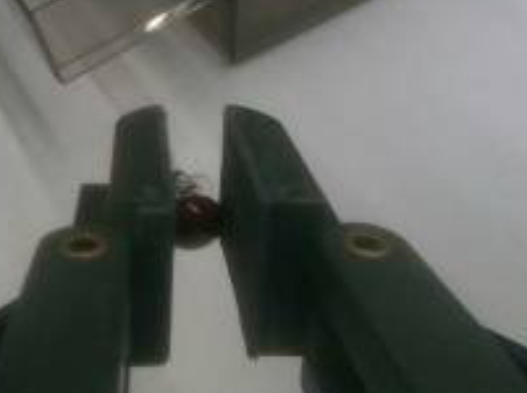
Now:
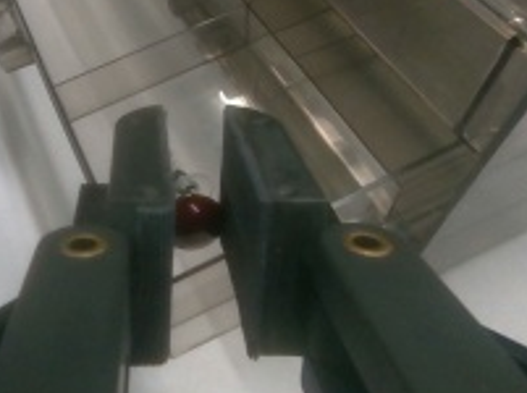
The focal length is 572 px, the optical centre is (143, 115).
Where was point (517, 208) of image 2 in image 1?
out of view
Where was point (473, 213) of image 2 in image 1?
out of view
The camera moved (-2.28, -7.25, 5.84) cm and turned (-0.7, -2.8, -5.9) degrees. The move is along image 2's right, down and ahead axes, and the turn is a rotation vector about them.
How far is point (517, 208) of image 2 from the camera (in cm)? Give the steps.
Match in image 1: out of view, so can't triangulate
Depth by eye ≈ 15.1 cm
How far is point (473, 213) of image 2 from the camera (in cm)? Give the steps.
Match in image 1: out of view, so can't triangulate
Depth by eye ≈ 13.5 cm
